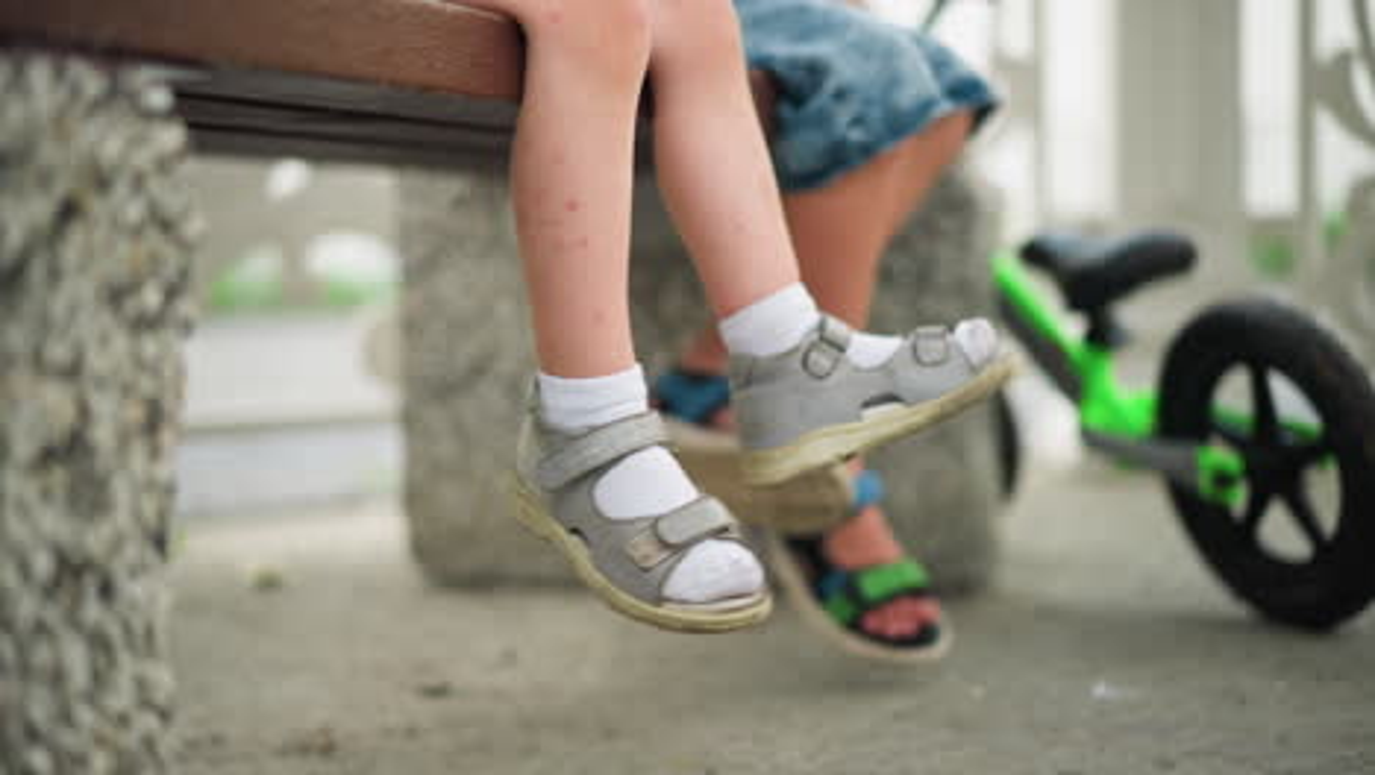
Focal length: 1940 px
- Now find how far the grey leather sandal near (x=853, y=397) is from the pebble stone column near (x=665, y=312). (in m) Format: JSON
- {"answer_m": 0.47}
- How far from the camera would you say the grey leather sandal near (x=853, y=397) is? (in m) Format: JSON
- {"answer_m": 1.08}
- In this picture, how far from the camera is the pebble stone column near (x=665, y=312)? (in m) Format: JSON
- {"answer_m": 1.53}
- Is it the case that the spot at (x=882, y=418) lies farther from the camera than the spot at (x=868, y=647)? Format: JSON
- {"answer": false}
